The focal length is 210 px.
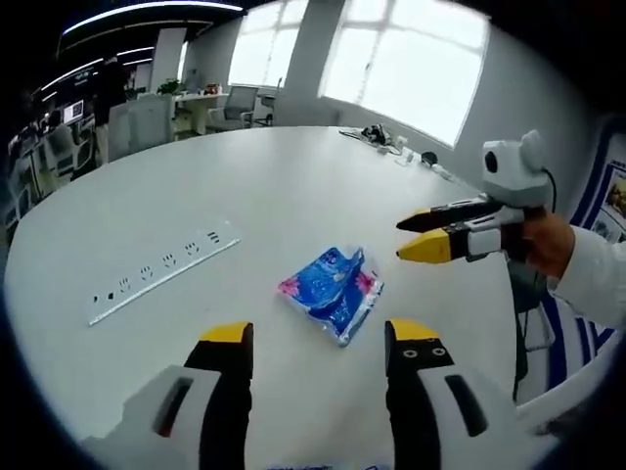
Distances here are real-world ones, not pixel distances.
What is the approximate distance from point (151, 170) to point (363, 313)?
0.608 m

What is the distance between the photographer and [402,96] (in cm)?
168.3

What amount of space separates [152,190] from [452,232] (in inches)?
21.21

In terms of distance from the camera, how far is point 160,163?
44.6cm

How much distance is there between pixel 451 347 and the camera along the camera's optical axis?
23.4cm

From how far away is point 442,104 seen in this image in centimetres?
146.2

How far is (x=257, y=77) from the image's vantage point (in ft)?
8.701

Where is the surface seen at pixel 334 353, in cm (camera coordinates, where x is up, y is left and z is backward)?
(-14.0, -1.7, -21.0)

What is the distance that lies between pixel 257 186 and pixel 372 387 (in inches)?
17.19

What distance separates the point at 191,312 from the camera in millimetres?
199

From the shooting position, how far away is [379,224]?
1.453ft

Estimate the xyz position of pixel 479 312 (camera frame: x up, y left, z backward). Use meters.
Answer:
(-0.160, -0.322, -0.297)

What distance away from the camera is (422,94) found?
154.7cm

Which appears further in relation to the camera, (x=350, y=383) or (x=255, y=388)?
(x=350, y=383)

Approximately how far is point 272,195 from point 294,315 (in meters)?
0.278

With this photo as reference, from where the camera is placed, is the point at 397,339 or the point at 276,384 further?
the point at 276,384

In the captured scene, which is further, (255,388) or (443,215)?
(443,215)

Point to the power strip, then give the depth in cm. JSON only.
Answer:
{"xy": [160, 272], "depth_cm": 22.2}
